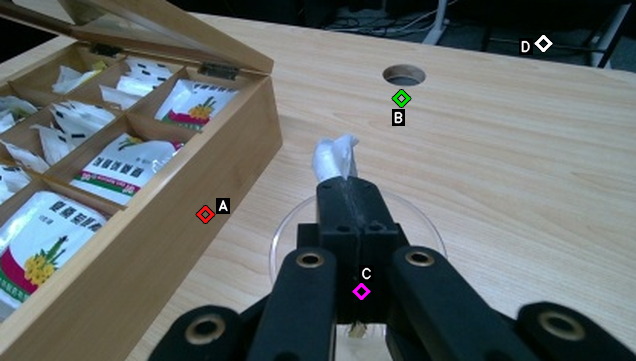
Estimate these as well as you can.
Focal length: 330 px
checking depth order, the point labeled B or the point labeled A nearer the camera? point labeled A
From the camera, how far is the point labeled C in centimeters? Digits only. 8.0
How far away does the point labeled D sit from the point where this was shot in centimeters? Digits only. 174.8
